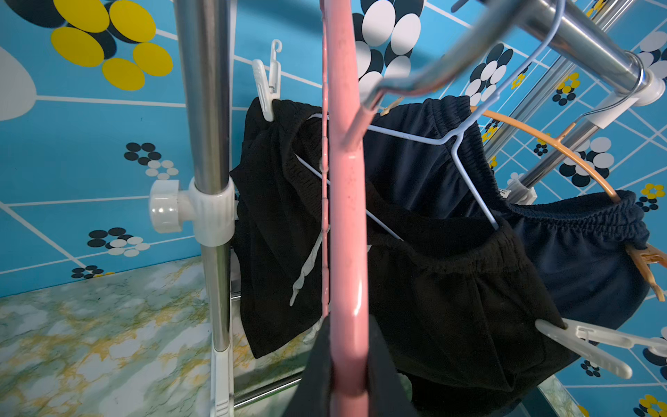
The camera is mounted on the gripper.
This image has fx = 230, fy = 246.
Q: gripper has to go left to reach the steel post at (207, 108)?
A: yep
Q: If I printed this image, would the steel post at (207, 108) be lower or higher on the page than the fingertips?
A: higher
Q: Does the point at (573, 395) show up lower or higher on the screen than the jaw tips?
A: lower
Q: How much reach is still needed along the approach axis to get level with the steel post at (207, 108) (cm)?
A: approximately 5.4 centimeters
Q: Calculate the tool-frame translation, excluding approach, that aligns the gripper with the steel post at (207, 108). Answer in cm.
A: 6.5 centimeters left and 7.3 centimeters up
